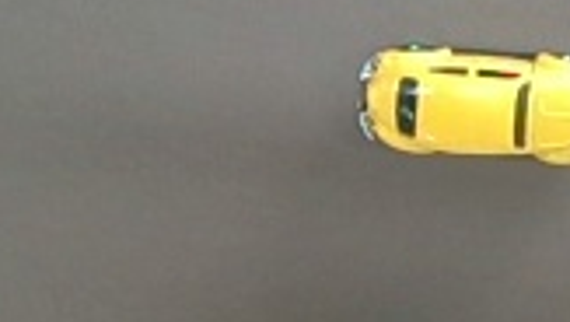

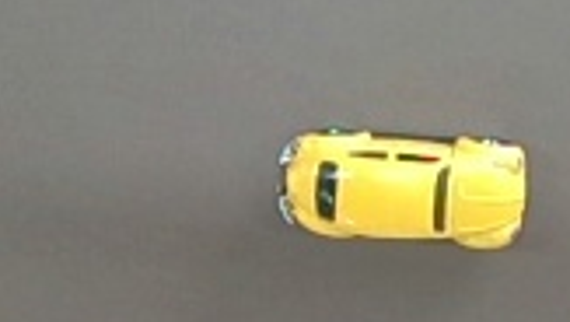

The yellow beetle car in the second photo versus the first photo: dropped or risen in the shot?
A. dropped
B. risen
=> A.
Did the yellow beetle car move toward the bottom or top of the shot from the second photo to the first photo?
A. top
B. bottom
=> A.
